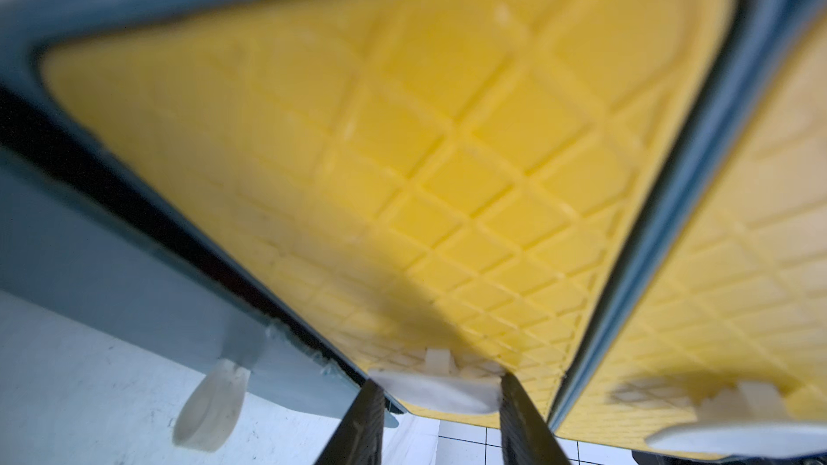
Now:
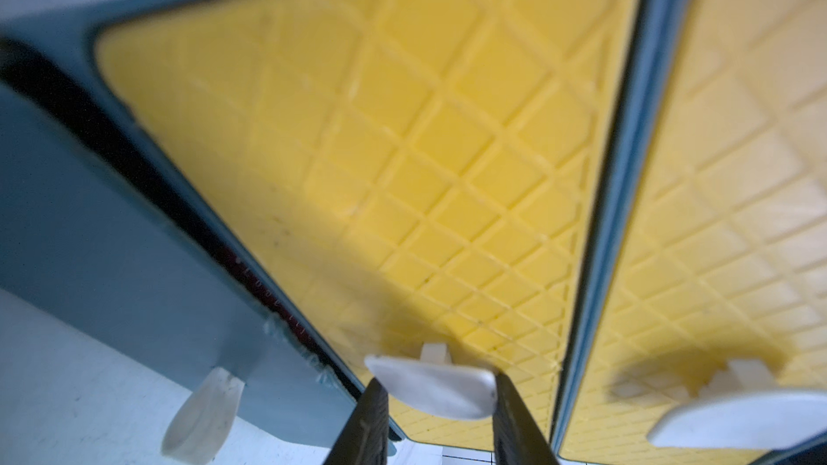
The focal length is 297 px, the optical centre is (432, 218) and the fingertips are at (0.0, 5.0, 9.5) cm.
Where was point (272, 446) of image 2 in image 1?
[281, 411]
